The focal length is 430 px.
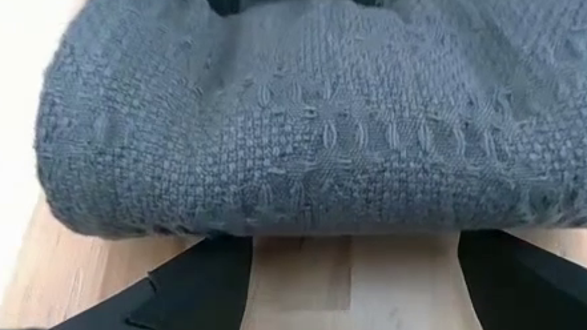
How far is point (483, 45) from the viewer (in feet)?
0.317

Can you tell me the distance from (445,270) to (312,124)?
0.059 meters

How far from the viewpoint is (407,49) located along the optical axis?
0.098 metres

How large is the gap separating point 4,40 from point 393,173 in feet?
0.486

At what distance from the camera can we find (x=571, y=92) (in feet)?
0.279

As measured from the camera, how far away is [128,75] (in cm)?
9.6

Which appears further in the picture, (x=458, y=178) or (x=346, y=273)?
(x=346, y=273)

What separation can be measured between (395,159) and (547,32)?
0.050 m

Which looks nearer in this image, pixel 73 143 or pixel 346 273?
pixel 73 143

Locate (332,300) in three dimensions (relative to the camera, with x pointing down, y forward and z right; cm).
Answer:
(3.5, 11.0, 1.0)

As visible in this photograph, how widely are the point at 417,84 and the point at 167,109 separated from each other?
53mm

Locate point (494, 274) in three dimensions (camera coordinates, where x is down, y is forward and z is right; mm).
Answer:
(23, 86, 41)

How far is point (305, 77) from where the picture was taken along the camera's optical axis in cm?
9.3

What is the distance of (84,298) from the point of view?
114mm

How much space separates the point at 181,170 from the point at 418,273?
6.7 cm

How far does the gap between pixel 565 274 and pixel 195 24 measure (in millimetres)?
99

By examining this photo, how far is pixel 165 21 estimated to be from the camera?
10.8cm

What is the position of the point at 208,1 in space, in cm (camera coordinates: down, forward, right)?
(-4.6, 12.3, -2.4)

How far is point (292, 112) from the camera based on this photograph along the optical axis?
87 millimetres

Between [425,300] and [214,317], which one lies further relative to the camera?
[425,300]

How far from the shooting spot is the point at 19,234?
12.3cm
